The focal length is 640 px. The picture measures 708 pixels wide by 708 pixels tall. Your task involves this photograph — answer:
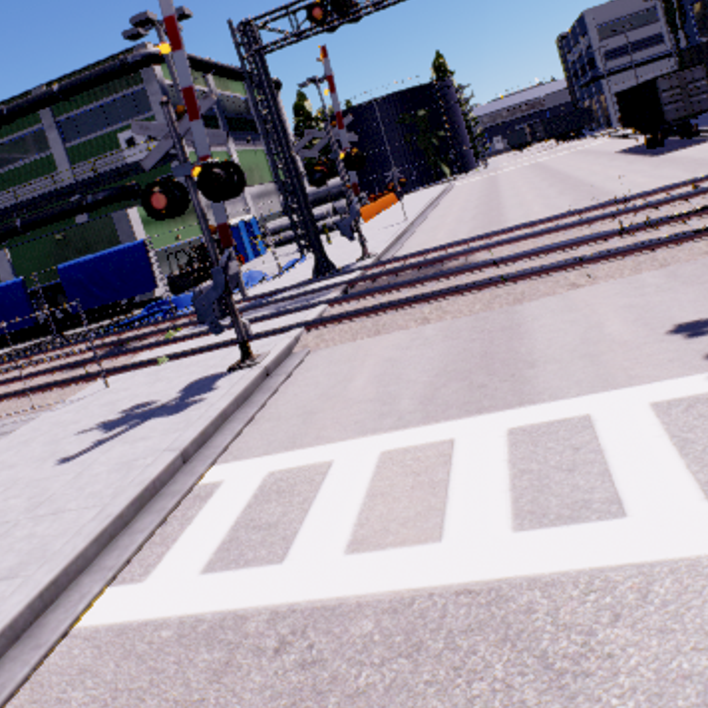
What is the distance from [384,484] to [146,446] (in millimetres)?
4140

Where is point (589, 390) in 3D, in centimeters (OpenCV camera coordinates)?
(257, 34, 727)

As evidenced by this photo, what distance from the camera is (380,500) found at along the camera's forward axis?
20.8 feet

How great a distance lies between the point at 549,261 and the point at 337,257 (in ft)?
43.8

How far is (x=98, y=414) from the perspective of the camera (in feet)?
39.1

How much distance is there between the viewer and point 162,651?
5167 millimetres

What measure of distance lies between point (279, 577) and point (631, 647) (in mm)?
2756

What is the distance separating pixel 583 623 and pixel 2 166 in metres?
47.5

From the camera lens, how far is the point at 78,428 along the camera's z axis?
11347mm

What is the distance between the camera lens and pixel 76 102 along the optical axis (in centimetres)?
3869

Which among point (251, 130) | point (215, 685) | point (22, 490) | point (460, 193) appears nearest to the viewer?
point (215, 685)

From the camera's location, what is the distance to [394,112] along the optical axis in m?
75.0

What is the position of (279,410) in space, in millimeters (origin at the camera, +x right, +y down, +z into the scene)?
(-1154, 785, 9846)

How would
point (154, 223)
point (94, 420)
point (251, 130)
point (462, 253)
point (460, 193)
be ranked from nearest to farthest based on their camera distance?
1. point (94, 420)
2. point (462, 253)
3. point (154, 223)
4. point (460, 193)
5. point (251, 130)

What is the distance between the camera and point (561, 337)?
30.2 ft

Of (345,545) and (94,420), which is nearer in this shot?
(345,545)

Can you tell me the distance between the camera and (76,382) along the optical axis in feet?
51.3

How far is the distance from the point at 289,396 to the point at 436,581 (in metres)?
5.72

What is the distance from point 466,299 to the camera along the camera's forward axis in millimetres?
12557

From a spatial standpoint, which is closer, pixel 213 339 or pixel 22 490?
pixel 22 490

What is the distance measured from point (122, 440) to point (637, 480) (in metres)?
7.28

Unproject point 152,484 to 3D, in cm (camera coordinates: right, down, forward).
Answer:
(-244, 149, 787)

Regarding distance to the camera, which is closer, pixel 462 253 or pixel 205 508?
pixel 205 508
